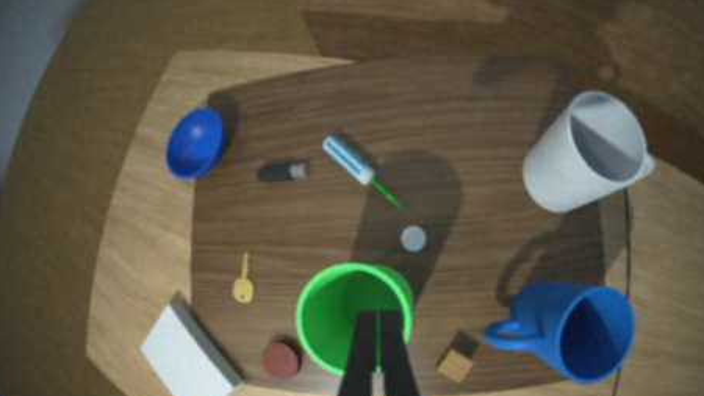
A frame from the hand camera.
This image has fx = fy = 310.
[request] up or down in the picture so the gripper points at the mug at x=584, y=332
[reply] Looks like down.
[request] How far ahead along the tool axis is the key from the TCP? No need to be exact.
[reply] 170 millimeters.
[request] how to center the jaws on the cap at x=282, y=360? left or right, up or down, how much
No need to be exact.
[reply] Move the gripper 92 millimeters to the left and 158 millimeters down.
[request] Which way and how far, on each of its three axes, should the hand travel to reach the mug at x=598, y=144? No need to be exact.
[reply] Go 208 millimeters to the right, 54 millimeters up and 157 millimeters forward.
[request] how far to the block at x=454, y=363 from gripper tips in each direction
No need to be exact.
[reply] It needs 69 millimeters to the right, 135 millimeters down and 98 millimeters forward.
